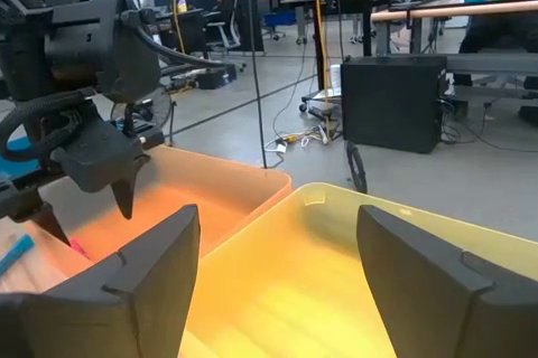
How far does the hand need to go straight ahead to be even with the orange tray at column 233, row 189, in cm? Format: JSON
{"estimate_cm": 28.5}
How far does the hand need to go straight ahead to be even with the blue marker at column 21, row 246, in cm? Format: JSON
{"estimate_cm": 26.3}
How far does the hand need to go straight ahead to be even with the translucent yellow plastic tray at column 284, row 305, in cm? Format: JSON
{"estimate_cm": 13.8}
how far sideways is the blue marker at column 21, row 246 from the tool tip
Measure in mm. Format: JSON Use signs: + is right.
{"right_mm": -274}
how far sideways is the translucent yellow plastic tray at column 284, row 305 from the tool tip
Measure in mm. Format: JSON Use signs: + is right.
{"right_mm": 20}
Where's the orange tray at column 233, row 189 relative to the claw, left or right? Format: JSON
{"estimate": "left"}
